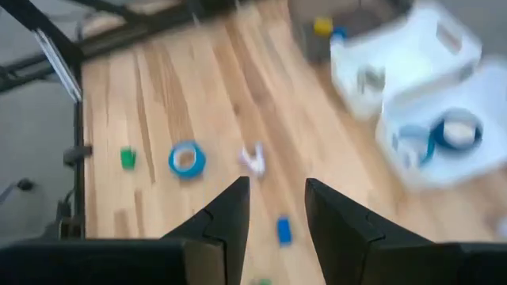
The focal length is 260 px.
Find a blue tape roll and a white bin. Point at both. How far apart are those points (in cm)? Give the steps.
Blue tape roll: at (187, 146), depth ≈ 46.3 cm
White bin: at (478, 96), depth ≈ 41.6 cm
Gap across the image ≈ 49.2 cm
Depth gap = 46.3 - 41.6 = 4.7 cm
Straight-line distance = √(gap across the image² + depth gap²) = √(49.2² + 4.7²) = 49.4 cm
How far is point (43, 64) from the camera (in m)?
0.64
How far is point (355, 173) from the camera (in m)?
0.42
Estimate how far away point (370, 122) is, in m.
0.45
